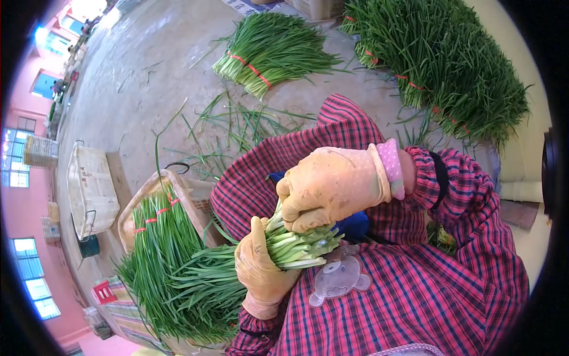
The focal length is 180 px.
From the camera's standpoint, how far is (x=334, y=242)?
0.732 ft

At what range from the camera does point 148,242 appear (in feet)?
1.515

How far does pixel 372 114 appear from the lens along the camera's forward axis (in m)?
0.703

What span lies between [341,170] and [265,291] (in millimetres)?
207

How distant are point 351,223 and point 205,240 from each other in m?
0.368

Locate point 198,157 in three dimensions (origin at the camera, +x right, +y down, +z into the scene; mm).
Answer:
(-397, -81, 844)

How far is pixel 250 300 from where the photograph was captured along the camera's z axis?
10.11 inches

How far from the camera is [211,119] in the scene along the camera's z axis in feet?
2.782

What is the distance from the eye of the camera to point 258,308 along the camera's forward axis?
0.811 ft

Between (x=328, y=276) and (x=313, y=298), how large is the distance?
40 mm

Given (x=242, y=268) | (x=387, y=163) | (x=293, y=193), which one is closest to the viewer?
(x=387, y=163)

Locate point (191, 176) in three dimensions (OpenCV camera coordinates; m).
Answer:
(-0.444, 0.013, 0.853)

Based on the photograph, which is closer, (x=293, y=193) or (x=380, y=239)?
(x=293, y=193)

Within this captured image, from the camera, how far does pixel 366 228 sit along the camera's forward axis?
0.965 ft

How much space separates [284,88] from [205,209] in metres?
0.624

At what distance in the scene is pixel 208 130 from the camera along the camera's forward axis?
848 millimetres

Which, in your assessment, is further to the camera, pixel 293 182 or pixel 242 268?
pixel 242 268

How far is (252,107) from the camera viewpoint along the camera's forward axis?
810 millimetres

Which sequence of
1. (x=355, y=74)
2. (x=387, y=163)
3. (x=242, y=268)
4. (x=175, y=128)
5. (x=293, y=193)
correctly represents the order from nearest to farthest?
(x=387, y=163) < (x=293, y=193) < (x=242, y=268) < (x=355, y=74) < (x=175, y=128)

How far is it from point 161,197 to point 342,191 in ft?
1.876

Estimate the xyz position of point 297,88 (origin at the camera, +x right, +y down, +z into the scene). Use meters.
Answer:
(0.089, -0.394, 0.781)

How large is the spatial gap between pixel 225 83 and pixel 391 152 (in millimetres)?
916

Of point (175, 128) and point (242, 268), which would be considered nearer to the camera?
point (242, 268)
